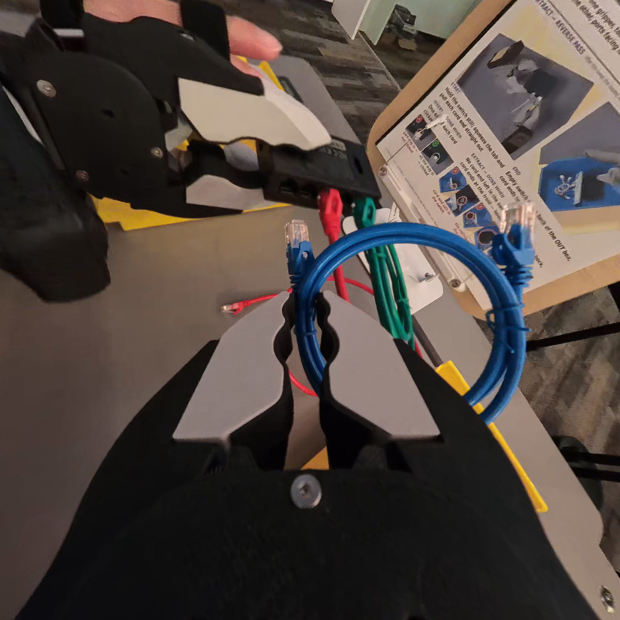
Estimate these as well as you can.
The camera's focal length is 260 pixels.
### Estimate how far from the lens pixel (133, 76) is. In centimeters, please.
Around 11.3 cm.

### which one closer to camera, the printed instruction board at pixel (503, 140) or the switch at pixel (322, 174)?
The switch.

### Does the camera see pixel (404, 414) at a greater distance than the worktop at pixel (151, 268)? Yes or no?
No.

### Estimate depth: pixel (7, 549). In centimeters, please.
Around 21.6 cm.

